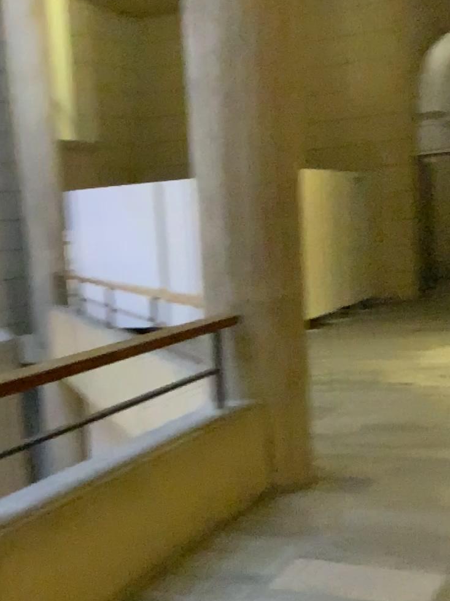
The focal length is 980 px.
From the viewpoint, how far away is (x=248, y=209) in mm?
4862

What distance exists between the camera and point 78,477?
3568 millimetres

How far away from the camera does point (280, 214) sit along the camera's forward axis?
5004mm

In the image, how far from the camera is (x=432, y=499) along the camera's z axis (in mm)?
4633

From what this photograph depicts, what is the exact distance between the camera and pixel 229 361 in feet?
16.0

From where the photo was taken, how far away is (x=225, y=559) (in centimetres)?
402

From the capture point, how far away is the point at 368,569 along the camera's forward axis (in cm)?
382

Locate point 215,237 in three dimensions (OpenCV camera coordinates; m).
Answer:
(-0.05, -0.31, 4.87)

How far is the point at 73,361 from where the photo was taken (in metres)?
3.41

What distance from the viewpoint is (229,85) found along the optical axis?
479 centimetres
